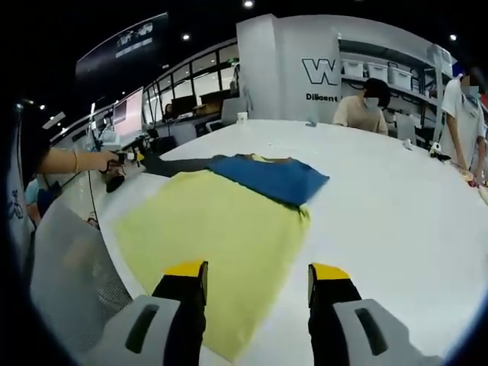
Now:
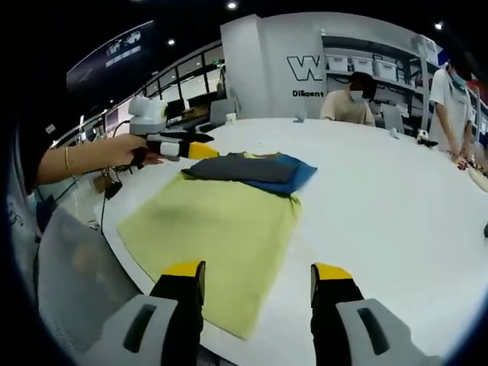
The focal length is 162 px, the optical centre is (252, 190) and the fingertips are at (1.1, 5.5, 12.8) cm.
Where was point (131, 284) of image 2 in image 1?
[122, 286]
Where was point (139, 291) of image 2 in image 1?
[127, 294]
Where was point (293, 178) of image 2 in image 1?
[304, 187]
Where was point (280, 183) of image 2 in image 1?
[289, 192]
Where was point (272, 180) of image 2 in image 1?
[281, 188]
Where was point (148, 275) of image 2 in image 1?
[136, 279]
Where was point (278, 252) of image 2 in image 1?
[284, 264]
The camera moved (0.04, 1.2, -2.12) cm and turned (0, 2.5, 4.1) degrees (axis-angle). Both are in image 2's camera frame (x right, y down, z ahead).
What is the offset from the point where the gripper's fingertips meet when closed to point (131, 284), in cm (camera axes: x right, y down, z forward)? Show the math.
Same point in image 1: (122, 286)
Lens distortion: too large to triangulate
Depth by eye ≈ 17.1 cm
Right of the camera ≈ -19.3 cm
Down from the camera ≈ 15.1 cm
From the fingertips = (right, down, depth) - fingertips = (-19.3, 15.1, 17.1) - (1.1, 5.5, 12.8) = (-20.4, 9.6, 4.3) cm
Is that point where the fingertips would close? no
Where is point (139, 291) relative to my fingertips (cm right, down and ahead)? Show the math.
Same point in image 1: (127, 294)
Lens distortion: too large to triangulate
Depth by eye ≈ 16.3 cm
Right of the camera ≈ -17.1 cm
Down from the camera ≈ 15.3 cm
From the fingertips = (right, down, depth) - fingertips = (-17.1, 15.3, 16.3) - (1.1, 5.5, 12.8) = (-18.2, 9.8, 3.5) cm
Is that point where the fingertips would close? no
